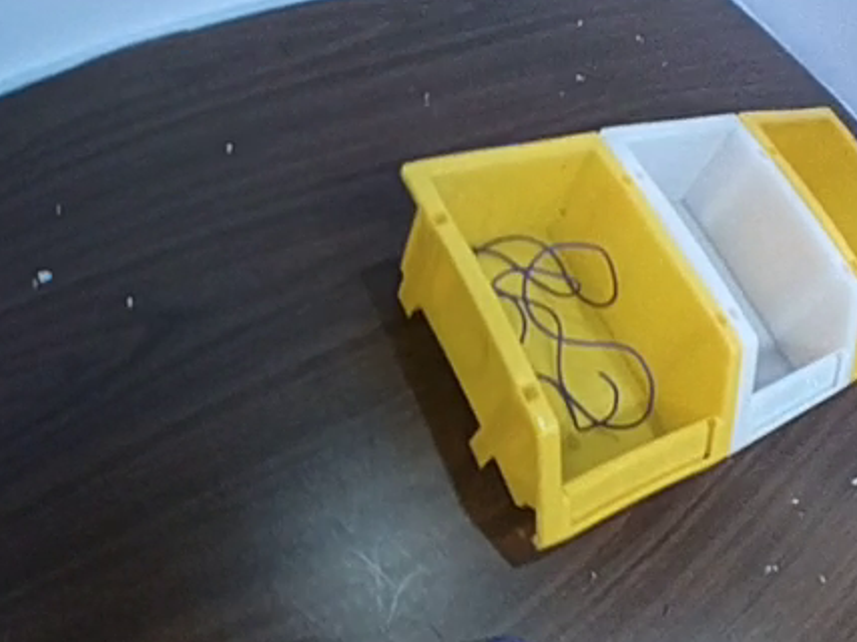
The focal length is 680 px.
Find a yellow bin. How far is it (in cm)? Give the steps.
Position in the image: (560, 189)
Endpoints: (476, 151), (654, 491)
Apparent size = sqrt((654 - 476)**2 + (491 - 151)**2) = 384 px
Actual size ~ 18.4 cm
Depth = focal length * actual size / apparent size = 680 * 18.4 / 384 = 32.6 cm
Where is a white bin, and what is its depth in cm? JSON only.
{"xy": [787, 289], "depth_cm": 36.7}
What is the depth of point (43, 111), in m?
0.396
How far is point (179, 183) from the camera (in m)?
0.381
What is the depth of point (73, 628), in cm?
26.6
